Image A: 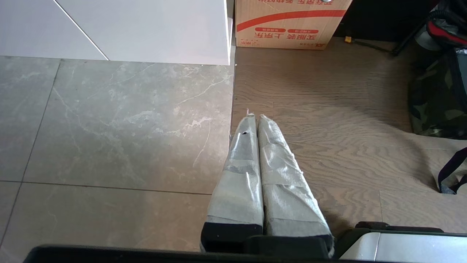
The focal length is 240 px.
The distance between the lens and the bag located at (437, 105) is 64.0 cm.
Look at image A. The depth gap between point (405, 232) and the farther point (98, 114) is 34.5 cm.
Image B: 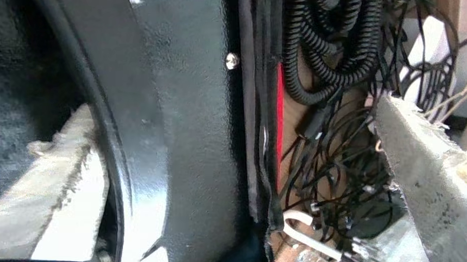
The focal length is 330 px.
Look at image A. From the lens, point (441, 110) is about 63.0 cm away.
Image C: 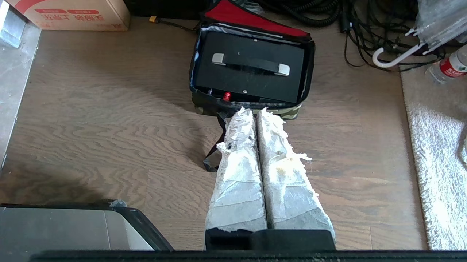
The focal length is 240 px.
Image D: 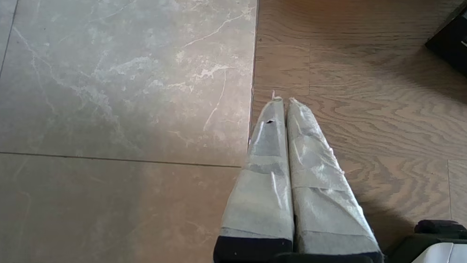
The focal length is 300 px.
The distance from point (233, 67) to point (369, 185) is 40.3 cm.
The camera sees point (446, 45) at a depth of 62.1 cm.
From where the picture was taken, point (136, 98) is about 71.5 cm away.
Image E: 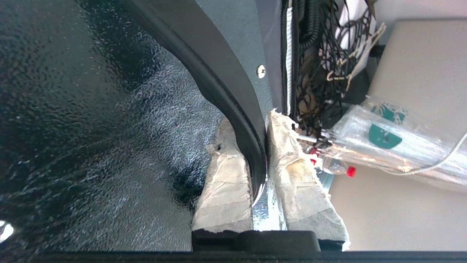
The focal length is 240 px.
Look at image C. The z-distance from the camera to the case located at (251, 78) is 59.4 cm.
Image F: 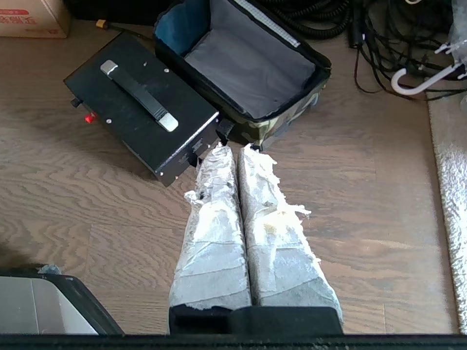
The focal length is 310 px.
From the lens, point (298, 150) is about 73.5 cm away.
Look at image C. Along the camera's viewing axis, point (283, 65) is 59.4 cm out.
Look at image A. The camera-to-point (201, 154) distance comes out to 71.2 cm.
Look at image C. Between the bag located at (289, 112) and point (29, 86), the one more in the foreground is the bag located at (289, 112).
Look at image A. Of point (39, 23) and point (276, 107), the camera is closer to point (39, 23).
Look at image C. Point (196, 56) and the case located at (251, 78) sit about 15.2 cm from each other.
